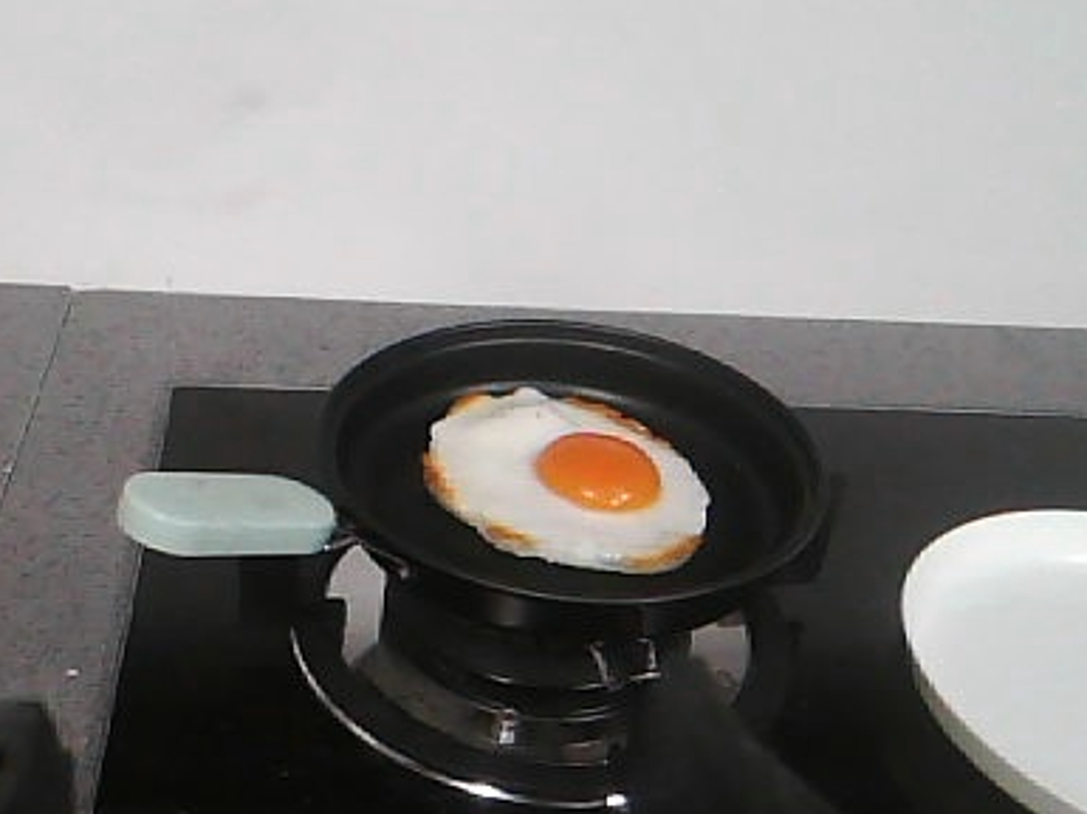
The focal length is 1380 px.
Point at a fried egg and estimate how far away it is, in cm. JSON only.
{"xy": [563, 481], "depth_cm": 45.1}
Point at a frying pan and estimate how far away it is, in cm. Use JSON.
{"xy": [746, 442], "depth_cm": 47.3}
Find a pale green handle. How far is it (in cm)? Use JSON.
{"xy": [182, 512], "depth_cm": 36.0}
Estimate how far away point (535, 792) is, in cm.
42.8
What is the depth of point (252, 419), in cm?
61.8
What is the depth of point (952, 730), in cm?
45.5
